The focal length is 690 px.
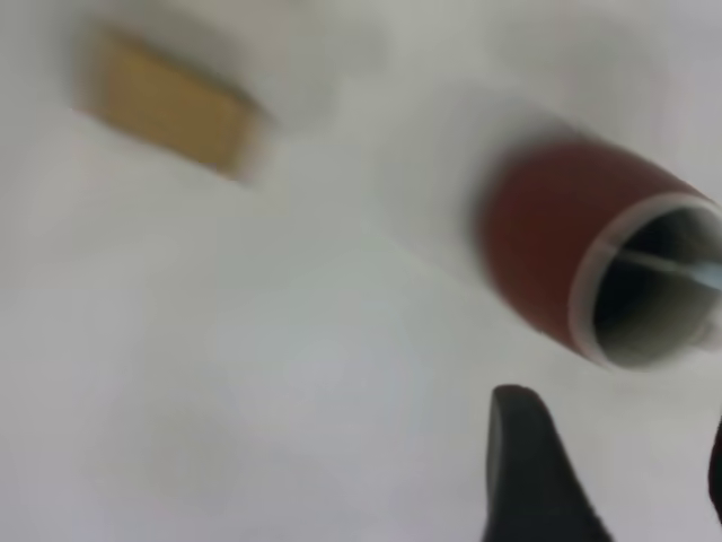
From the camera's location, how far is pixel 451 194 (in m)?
0.35

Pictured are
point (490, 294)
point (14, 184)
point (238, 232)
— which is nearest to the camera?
point (14, 184)

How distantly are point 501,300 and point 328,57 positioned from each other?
16.4 cm

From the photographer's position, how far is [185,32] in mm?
282

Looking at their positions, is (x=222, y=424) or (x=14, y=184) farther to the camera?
(x=222, y=424)

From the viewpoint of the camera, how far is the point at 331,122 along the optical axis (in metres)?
0.32

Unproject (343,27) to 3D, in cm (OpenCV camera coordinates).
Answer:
(-1.1, -10.9, 30.2)

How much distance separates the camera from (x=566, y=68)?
34.4 cm

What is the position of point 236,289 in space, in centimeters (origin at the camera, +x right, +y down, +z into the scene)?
(-6.4, 0.5, 33.4)

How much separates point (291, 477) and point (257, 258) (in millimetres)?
132

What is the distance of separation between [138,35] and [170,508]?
23.7 cm

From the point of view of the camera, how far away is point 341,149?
1.061 feet

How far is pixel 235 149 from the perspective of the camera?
0.28m

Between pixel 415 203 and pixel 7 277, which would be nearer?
pixel 7 277

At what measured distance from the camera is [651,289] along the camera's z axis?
34.4 cm

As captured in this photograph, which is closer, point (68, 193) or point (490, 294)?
point (68, 193)

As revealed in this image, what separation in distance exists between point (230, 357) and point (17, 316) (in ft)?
0.32

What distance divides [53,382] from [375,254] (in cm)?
16.3

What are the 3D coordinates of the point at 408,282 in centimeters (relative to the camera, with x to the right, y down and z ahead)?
(2.1, 0.2, 36.2)

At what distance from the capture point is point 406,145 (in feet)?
1.09

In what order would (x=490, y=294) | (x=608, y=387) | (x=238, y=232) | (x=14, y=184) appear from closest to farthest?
(x=14, y=184) → (x=238, y=232) → (x=490, y=294) → (x=608, y=387)

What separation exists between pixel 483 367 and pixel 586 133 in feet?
0.46

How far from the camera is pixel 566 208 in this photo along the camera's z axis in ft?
1.02
